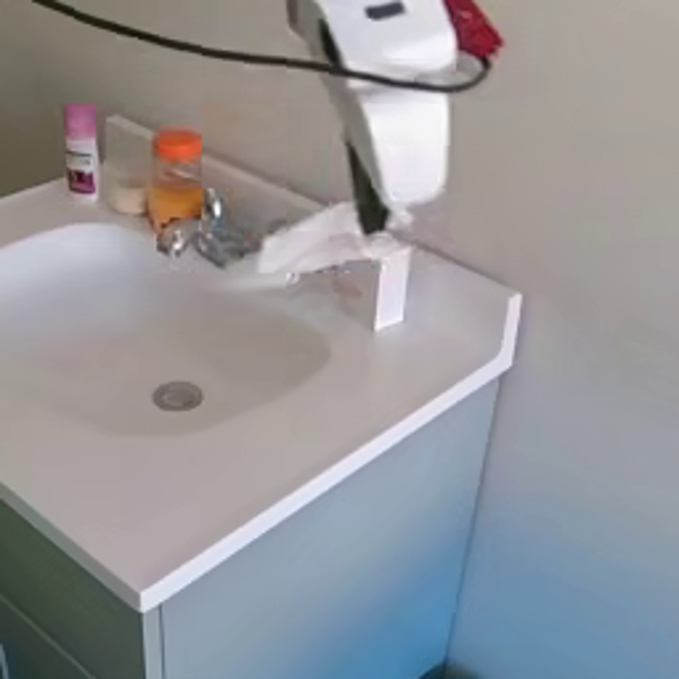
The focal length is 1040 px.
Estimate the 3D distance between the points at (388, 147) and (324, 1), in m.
0.09
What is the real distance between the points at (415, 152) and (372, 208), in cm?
13.8
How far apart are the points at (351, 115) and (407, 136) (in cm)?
7.0
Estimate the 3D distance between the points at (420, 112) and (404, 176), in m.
0.04
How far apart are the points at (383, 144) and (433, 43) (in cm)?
6.0
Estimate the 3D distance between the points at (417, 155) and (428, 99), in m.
0.03
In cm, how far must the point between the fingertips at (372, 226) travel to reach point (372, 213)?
2.4
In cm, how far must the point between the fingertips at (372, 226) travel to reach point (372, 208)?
2.9
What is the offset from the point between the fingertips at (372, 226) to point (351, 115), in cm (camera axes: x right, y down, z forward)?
-2.3, -5.0, -11.6
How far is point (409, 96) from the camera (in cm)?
58.1
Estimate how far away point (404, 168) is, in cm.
60.4
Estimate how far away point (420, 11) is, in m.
0.57
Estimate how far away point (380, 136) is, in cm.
58.8
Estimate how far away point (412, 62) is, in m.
0.57
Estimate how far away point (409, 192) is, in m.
0.62
